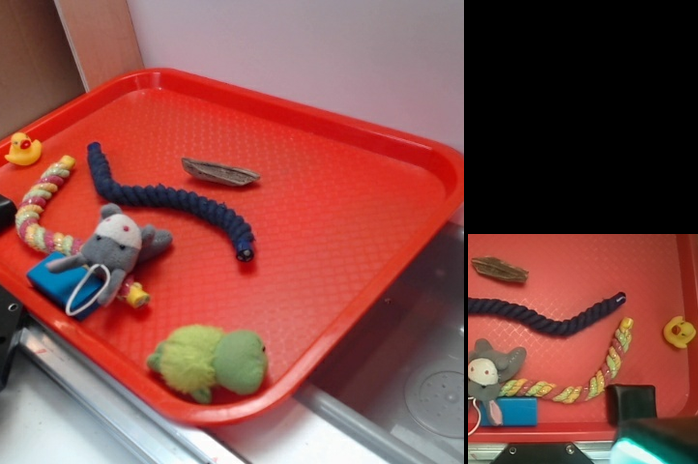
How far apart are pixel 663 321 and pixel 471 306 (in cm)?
22.0

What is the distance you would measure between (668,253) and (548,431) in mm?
256

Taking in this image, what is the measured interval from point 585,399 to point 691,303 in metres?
0.17

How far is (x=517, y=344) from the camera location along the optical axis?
0.29 meters

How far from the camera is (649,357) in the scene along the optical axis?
0.33m

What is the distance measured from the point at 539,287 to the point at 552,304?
0.03 meters

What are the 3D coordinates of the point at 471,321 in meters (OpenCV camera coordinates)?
(-0.122, -0.032, 0.282)

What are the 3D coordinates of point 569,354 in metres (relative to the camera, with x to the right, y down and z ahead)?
(-0.014, 0.006, 0.303)

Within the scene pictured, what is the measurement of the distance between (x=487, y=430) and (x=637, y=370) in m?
0.18

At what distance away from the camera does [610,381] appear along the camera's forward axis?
30.9 centimetres

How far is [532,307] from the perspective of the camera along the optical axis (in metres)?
0.30

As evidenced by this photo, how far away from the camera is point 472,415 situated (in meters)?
0.26

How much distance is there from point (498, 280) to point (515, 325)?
57 mm

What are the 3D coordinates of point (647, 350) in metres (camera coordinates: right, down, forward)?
(0.073, 0.002, 0.326)

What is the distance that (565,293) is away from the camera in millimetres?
313

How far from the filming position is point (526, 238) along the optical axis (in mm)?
313

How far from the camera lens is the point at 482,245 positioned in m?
0.30

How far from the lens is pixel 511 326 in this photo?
11.48 inches
